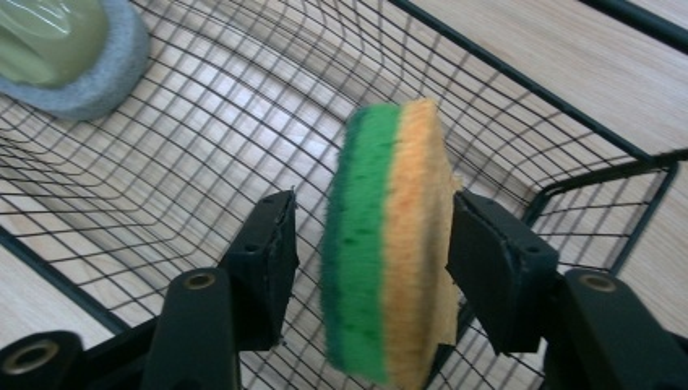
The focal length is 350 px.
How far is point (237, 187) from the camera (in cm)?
19.4
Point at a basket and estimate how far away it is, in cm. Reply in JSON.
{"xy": [132, 187], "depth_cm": 19.6}
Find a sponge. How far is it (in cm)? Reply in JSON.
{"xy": [81, 99], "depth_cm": 18.4}
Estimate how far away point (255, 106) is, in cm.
20.1
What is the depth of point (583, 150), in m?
0.190
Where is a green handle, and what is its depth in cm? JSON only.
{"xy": [54, 30], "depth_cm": 17.2}
